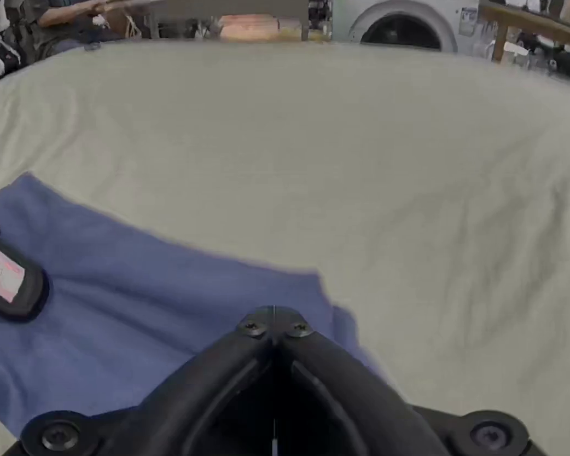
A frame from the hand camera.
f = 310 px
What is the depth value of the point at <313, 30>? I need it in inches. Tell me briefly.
The point at <313, 30> sits about 44 inches away.

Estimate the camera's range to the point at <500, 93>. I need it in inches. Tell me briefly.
19 inches.

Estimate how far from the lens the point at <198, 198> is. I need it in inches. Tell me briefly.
10 inches or so.

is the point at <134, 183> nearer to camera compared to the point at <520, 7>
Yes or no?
Yes

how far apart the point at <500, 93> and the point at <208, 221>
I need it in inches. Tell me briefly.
23 inches

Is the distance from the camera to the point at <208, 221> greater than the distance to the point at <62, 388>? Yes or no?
Yes

